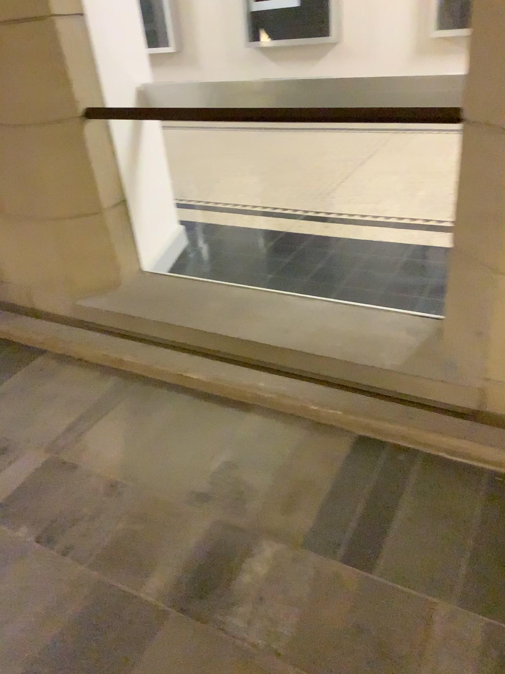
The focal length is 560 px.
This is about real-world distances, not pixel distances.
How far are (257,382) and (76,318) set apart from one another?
112 cm

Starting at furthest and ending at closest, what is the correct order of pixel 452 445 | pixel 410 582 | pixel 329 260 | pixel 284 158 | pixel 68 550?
1. pixel 284 158
2. pixel 329 260
3. pixel 452 445
4. pixel 68 550
5. pixel 410 582

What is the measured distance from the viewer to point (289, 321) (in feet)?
7.72

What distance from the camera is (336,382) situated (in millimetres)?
2182

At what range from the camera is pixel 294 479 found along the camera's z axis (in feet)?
5.82

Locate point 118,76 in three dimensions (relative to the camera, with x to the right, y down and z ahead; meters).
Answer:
(-0.60, -1.14, 2.51)

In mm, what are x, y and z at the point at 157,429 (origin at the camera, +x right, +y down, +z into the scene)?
(-343, 364, 2049)

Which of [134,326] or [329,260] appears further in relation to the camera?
[329,260]

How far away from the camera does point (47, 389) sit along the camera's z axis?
92.0 inches

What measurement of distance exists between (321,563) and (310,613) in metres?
0.14

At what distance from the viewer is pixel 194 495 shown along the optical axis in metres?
1.76

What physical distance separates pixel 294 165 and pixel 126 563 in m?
3.68

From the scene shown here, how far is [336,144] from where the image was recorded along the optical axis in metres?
4.84

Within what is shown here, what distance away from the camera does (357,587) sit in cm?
144

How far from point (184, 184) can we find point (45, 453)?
307 cm

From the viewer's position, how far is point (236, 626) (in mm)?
1385

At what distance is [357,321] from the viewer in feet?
7.50

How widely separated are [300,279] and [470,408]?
1221 mm

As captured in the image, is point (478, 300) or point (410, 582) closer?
point (410, 582)

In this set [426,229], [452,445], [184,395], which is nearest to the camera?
[452,445]

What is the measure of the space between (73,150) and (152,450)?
1.34 metres

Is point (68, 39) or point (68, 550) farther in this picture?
point (68, 39)

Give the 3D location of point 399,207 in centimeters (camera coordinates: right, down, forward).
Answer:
(97, -80, 366)
